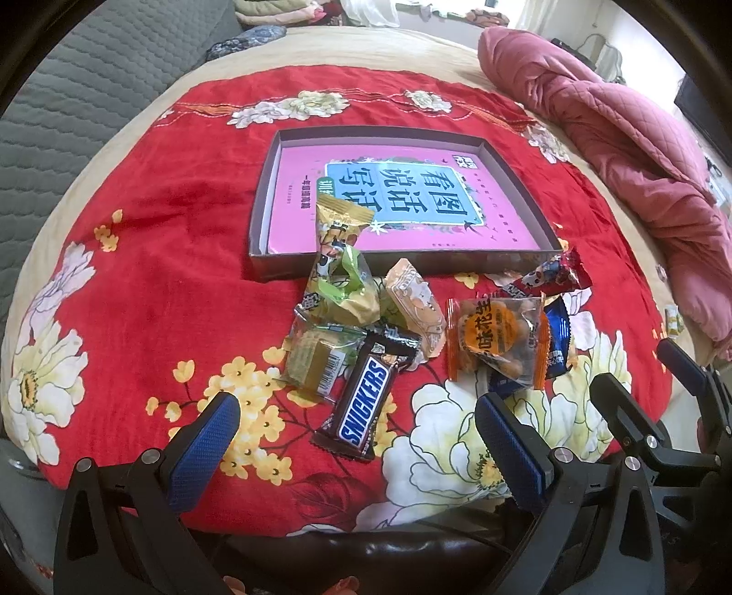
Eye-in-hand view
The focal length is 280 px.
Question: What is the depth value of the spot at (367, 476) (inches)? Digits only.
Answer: 6.2

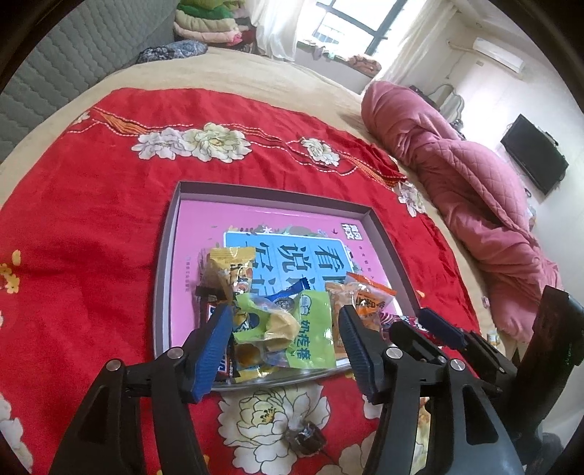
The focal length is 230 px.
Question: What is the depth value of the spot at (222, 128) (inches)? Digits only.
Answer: 14.8

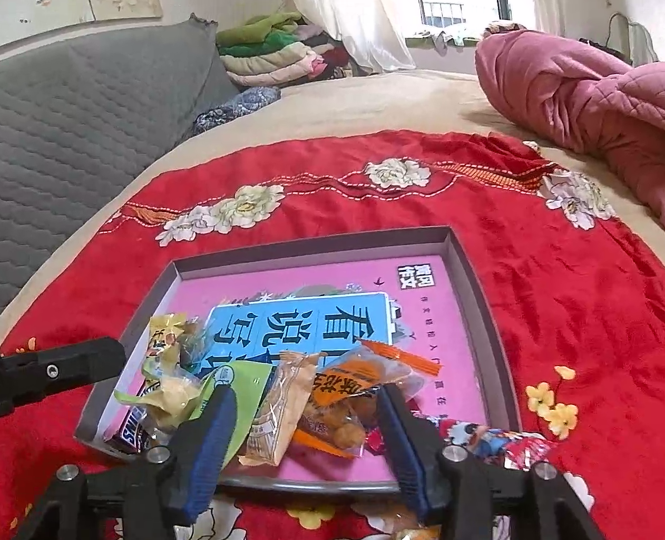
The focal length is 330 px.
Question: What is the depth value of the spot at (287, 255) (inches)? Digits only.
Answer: 12.6

